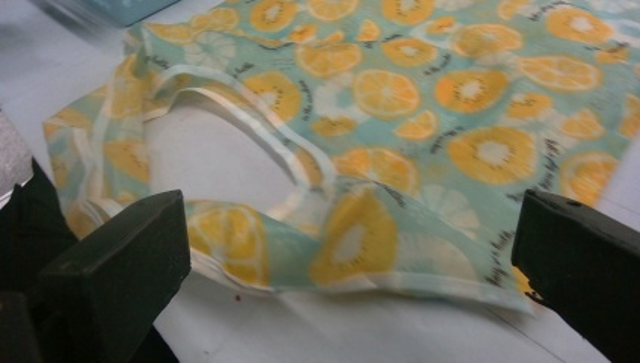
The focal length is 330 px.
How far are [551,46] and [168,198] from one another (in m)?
0.278

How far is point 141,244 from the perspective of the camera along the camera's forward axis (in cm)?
6.7

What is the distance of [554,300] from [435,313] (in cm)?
7.7

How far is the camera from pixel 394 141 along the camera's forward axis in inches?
8.30

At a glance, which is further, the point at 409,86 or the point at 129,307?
the point at 409,86

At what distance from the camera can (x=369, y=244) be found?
0.462ft

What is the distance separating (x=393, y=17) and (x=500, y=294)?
25.5cm

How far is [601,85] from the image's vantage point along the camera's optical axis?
207 millimetres

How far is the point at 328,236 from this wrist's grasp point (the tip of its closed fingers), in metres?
0.029

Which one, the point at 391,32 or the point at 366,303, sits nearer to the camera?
the point at 366,303

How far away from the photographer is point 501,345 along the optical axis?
13.8 cm

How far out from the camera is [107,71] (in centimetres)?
30.0

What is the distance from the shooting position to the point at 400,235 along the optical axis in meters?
0.143

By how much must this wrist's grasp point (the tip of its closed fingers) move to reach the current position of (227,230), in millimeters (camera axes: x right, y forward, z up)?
(-47, 22, -14)

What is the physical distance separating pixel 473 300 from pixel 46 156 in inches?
11.59

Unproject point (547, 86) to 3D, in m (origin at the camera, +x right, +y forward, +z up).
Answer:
(0.147, 0.210, 0.061)

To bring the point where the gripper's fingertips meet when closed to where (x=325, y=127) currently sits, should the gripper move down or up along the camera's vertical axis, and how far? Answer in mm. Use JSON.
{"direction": "up", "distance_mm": 43}

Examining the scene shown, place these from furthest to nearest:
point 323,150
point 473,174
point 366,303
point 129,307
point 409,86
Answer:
point 409,86 → point 323,150 → point 473,174 → point 366,303 → point 129,307

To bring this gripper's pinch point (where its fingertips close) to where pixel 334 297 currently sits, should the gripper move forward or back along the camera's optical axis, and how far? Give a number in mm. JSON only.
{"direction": "forward", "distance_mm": 45}

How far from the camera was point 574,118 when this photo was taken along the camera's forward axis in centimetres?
19.3

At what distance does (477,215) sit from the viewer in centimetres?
16.5

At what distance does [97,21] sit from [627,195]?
0.488 metres

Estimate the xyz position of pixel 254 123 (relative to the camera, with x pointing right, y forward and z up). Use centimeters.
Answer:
(-4.5, 22.9, 4.0)

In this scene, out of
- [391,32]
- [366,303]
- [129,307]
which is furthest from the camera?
[391,32]

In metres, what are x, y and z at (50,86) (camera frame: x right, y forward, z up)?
(-0.243, 0.294, 0.085)

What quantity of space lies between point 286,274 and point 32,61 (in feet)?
1.207

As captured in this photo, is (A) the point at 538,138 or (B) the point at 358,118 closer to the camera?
(A) the point at 538,138
